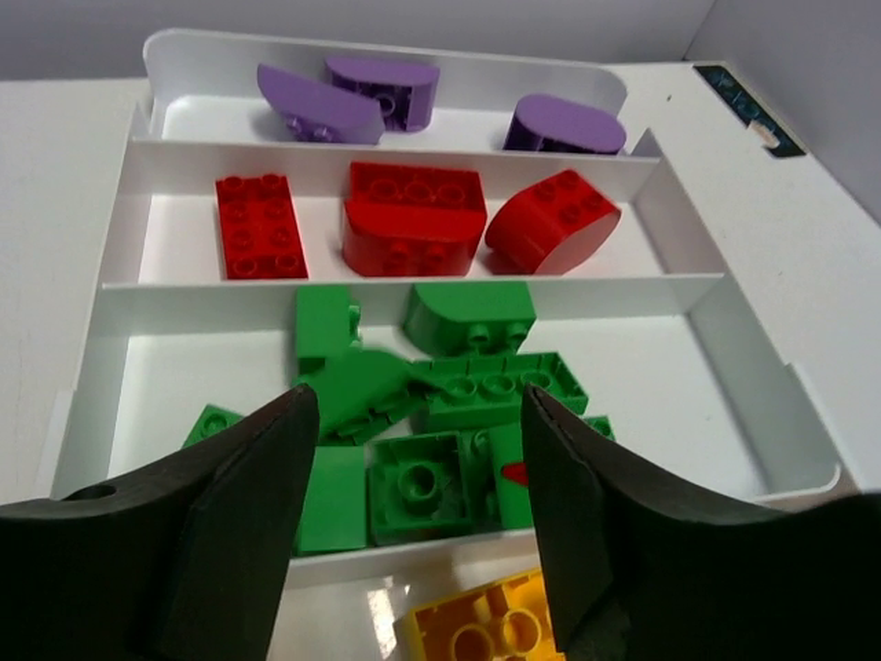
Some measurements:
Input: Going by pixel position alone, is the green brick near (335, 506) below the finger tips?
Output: yes
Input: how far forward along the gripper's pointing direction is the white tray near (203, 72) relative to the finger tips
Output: 21.1 cm
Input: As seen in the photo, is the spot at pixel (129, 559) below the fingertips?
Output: yes
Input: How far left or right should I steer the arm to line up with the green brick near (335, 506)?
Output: left 2.5 cm
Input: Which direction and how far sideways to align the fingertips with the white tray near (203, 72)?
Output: left 12.3 cm
